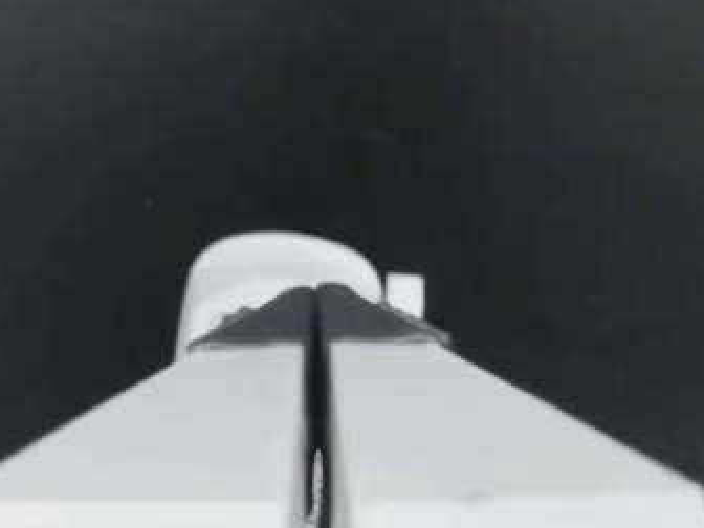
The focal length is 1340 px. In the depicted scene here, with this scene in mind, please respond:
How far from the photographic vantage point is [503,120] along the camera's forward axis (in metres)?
0.365

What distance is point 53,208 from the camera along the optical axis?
0.346 meters

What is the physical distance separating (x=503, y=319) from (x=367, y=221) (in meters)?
0.044

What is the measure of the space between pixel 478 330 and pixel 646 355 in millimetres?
43

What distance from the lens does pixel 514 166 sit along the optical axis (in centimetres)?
35.9

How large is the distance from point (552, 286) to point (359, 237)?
5.1 cm

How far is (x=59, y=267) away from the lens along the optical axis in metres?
0.339

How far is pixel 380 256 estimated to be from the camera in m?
0.346

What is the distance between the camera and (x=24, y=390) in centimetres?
32.3

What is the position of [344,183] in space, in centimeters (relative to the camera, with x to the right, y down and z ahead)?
(-0.2, -2.1, 35.4)

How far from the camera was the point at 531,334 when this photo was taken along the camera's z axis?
1.109 feet

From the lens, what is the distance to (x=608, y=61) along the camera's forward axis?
0.375 metres

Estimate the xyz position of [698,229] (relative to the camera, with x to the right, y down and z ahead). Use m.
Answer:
(0.092, -0.009, 0.355)

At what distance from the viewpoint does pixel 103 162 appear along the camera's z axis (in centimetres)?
35.2

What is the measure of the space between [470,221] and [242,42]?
82mm

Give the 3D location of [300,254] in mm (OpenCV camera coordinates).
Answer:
(-13, -2, 326)

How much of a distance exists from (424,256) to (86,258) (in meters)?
0.086

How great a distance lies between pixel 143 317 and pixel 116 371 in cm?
1.6
